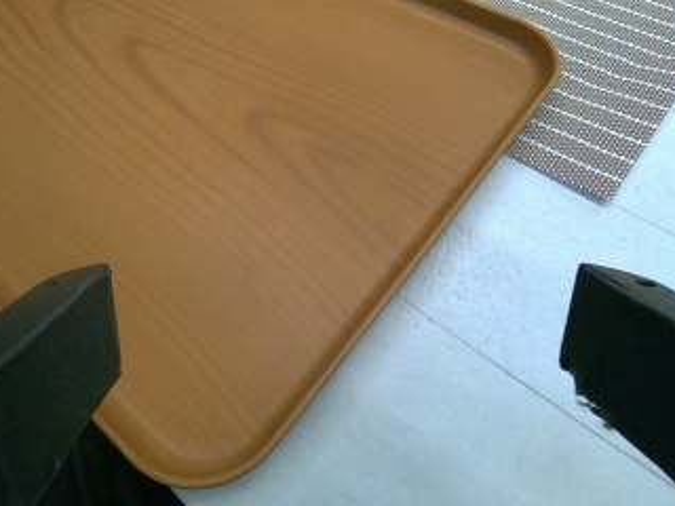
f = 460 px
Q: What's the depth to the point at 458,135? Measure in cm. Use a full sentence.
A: The point at 458,135 is at a depth of 22.1 cm.
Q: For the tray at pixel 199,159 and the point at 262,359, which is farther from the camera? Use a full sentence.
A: Comparing how far the tray at pixel 199,159 and the point at 262,359 are from the camera, the farther is the tray at pixel 199,159.
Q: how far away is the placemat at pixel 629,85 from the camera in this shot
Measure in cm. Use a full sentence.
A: The distance between the lens and the placemat at pixel 629,85 is 23.9 cm.
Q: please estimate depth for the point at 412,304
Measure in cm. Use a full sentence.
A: The camera is separated from the point at 412,304 by 18.7 cm.
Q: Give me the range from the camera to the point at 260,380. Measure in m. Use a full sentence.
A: From the viewpoint of this photo, the point at 260,380 is 0.169 m away.
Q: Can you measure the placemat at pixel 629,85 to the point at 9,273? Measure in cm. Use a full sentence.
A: The direct distance between the placemat at pixel 629,85 and the point at 9,273 works out to 30.7 cm.
